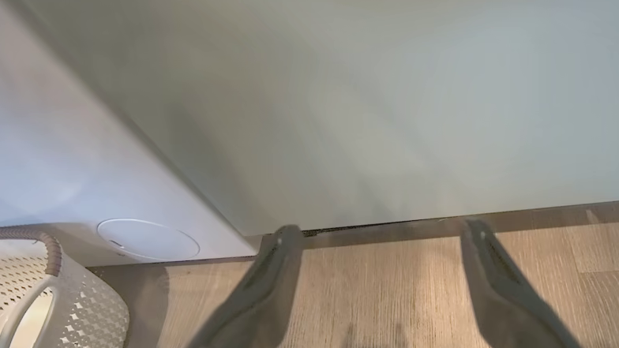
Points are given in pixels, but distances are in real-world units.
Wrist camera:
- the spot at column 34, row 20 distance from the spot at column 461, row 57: 0.245 metres
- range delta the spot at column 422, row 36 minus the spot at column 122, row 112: -0.084 metres
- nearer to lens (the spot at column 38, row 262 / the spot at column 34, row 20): the spot at column 34, row 20
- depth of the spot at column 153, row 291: 0.537 metres
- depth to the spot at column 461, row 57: 0.221 metres
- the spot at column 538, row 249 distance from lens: 0.394 metres
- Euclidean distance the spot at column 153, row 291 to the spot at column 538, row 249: 0.481 metres
